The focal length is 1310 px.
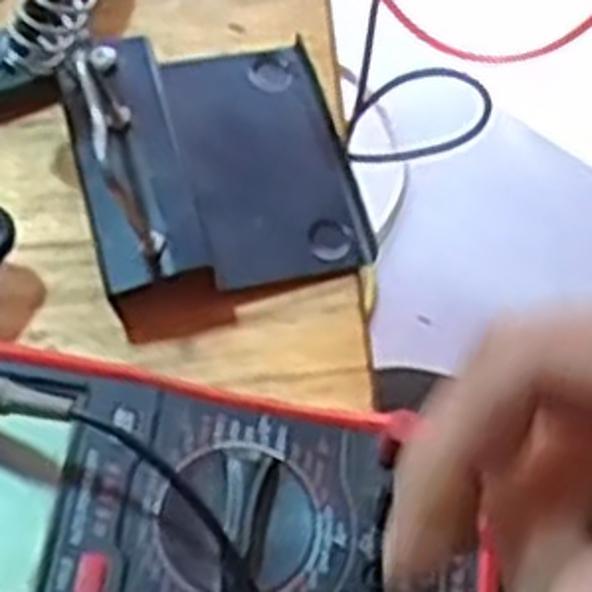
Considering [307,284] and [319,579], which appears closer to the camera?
[319,579]

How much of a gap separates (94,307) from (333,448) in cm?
11.4

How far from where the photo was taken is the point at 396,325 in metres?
1.10

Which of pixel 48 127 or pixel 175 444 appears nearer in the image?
pixel 175 444

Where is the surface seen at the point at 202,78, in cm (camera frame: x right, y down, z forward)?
(-3.7, -8.7, 51.8)

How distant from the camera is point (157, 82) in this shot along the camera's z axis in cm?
50.0

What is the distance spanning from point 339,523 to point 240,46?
22.0cm

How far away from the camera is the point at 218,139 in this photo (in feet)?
1.64

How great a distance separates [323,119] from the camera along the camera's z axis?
50.7 centimetres

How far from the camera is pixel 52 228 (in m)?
0.48

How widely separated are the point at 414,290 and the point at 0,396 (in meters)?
0.75

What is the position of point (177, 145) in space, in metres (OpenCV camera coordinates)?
(-0.044, -0.056, 0.488)

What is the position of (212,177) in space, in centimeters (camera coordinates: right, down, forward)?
(-3.1, -4.4, 48.7)

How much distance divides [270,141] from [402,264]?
60.5 cm

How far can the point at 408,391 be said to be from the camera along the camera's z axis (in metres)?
0.71

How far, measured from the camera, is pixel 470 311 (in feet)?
3.61

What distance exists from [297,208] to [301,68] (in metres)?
0.07

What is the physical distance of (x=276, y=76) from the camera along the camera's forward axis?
1.709 feet

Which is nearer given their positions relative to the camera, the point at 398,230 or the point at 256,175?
the point at 256,175

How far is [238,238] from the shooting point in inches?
18.85

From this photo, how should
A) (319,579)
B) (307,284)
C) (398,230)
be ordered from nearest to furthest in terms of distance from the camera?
1. (319,579)
2. (307,284)
3. (398,230)

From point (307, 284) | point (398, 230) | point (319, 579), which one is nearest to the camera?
point (319, 579)
